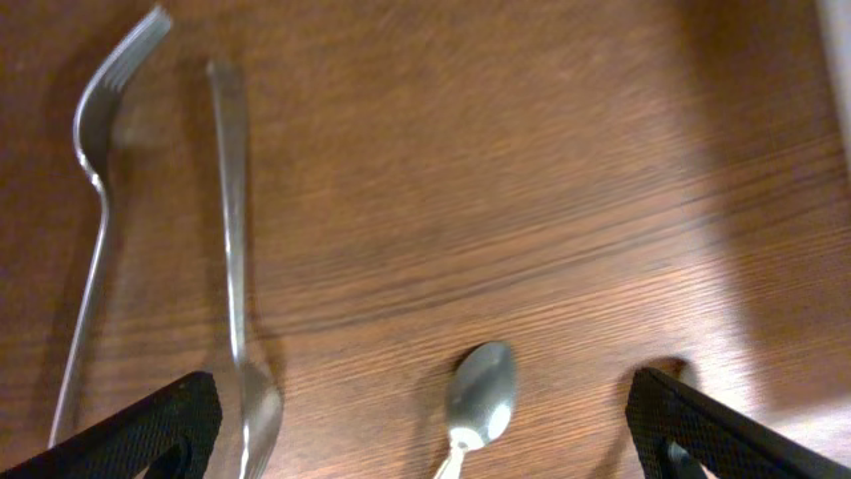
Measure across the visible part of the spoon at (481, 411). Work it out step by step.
Actual size ≈ 2.7 cm
Edge pixels: (446, 406), (509, 416)
Size in pixels = sqrt((509 - 446)^2 + (416 - 406)^2) = 64 px
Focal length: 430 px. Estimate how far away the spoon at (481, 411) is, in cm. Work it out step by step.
Depth = focal length * actual size / size in pixels = 430 * 2.7 / 64 = 18.1 cm
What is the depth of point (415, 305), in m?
0.19
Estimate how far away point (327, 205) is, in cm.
18.2
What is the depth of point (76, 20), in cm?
17.0
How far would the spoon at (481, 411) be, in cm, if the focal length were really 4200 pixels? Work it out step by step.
Depth = focal length * actual size / size in pixels = 4200 * 2.7 / 64 = 177.2 cm
